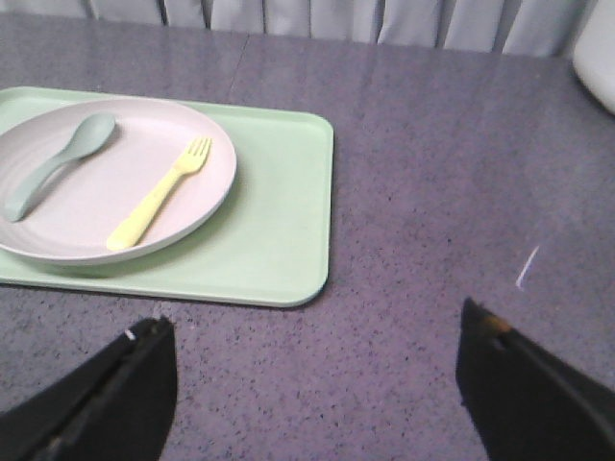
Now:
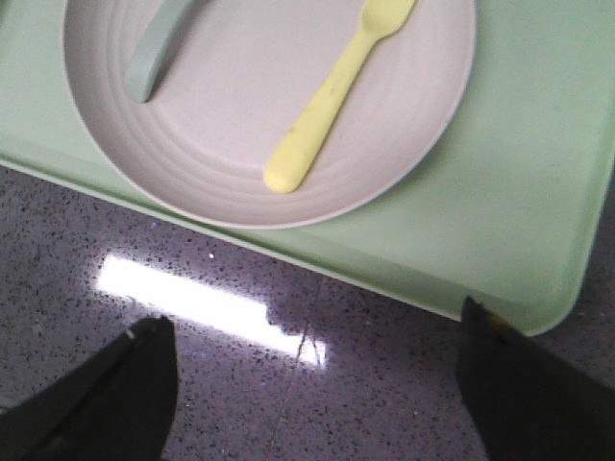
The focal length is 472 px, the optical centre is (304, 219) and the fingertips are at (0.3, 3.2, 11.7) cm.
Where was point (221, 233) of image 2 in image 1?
[75, 287]
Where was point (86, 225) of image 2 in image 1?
out of view
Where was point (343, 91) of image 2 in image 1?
[163, 196]
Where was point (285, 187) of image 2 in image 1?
[122, 247]
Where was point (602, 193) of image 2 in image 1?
[327, 230]
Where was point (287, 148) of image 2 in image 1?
[124, 226]
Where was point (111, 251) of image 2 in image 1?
out of view
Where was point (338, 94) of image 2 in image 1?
[159, 197]
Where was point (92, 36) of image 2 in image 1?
out of view
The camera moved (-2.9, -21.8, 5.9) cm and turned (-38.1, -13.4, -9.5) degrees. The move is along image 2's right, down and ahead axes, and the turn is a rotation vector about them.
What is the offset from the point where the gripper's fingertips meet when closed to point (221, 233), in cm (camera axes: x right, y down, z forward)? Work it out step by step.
Match in image 1: (75, 287)
Lens distortion: small
Without the rotation = (75, 287) rotated by (38.1, 13.4, 9.5) degrees = (197, -79)
Parallax in y = -79 - 233 = -312 px
Pixels from centre = -79 - 219 = -298 px
Depth = (focal length * move down - pixels from centre * move ahead) / parallax = (472 * (-21.8) - (-298) * 5.9) / (-312) = (-10289.6 - (-1758.2)) / (-312) = -8531.4 / (-312) = 27.3 cm
Right of the camera = (x - centre x) * depth / focal length = (221 - 304) * 27.3 / 472 = -4.8 cm
Down from the camera = (y - centre y) * depth / focal length = (233 - 219) * 27.3 / 472 = 0.8 cm
Offset = (right, down, depth) - fingertips = (-4.8, 0.8, 27.3) - (0.3, 3.2, 11.7) = (-5.1, -2.4, 15.6) cm
Is that point where the fingertips would close? no
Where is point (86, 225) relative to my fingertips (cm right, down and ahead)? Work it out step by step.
Match in image 1: out of view, so can't triangulate
Depth ~ 28.5 cm
Right of the camera ~ -13.0 cm
Down from the camera ~ 0.4 cm
Offset = (right, down, depth) - fingertips = (-13.0, 0.4, 28.5) - (0.3, 3.2, 11.7) = (-13.3, -2.8, 16.8) cm
Is that point where the fingertips would close? no
